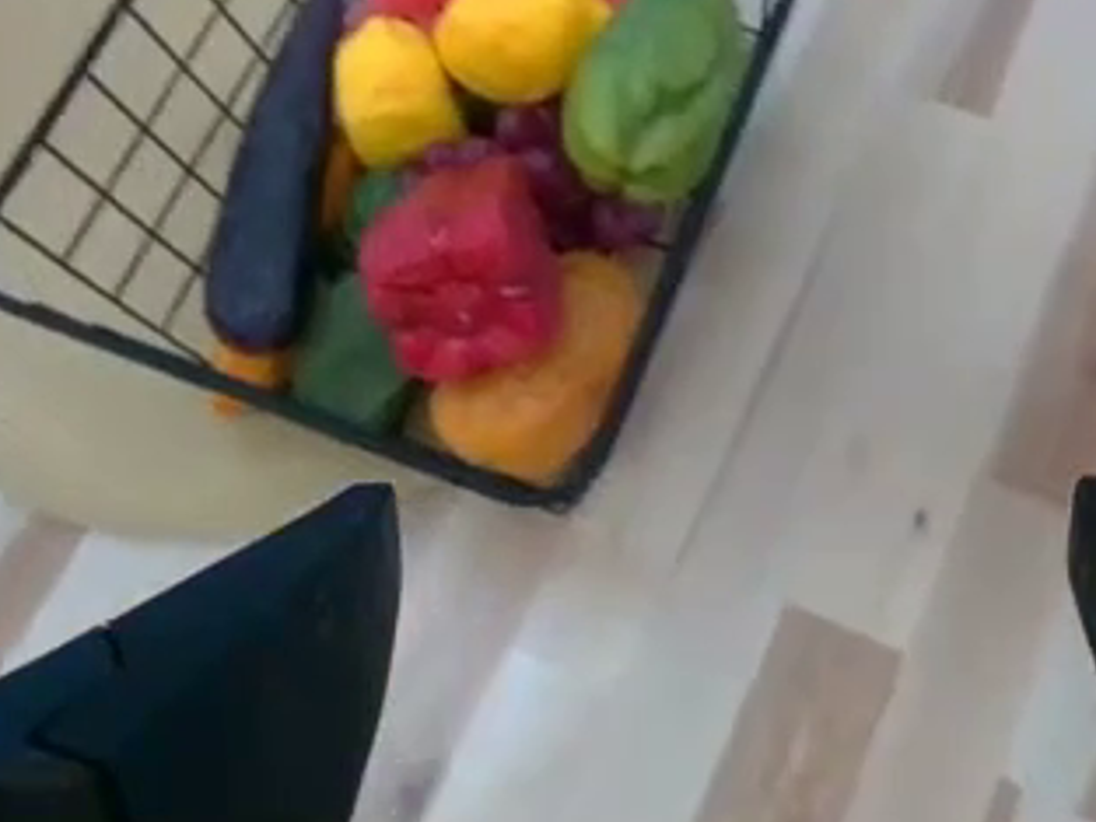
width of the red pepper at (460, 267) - 6.2 cm.
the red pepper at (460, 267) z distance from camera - 36.4 cm.
